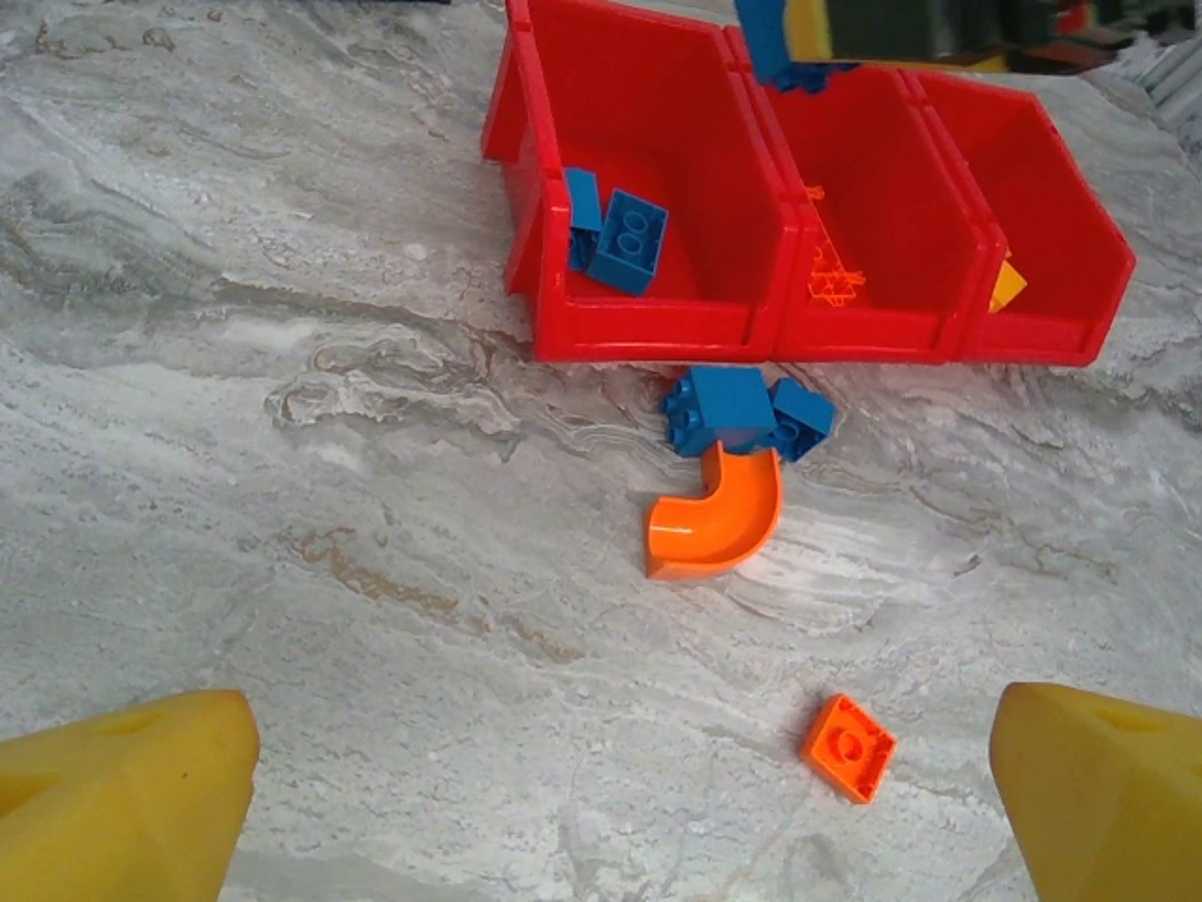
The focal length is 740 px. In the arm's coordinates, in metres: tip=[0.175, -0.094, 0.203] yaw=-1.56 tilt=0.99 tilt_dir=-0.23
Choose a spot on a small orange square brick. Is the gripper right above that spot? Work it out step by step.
Small orange square brick: pixel (846, 746)
Spot straight below the gripper: (427, 808)
Gap right in the picture ≈ 0.169 m
Gap up in the picture ≈ 0.027 m
Picture right, in the arm's axes = (cos(yaw), sin(yaw)) = (cos(-1.56), sin(-1.56)) = (0.011, -1.000)
Picture up, in the arm's axes = (-sin(yaw), cos(yaw)) = (1.000, 0.011)
Move = gap right × picture right + gap up × picture up = 0.169 × (0.011, -1.000) + 0.027 × (1.000, 0.011) = (0.029, -0.169) m
Target = tip + move = (0.175, -0.094) + (0.029, -0.169) = (0.204, -0.263) m
Distance to move = √(0.029² + (-0.169)²) = 0.171 m
Lined up (within 0.02 m)? 0.171 ≥ 0.02, so no
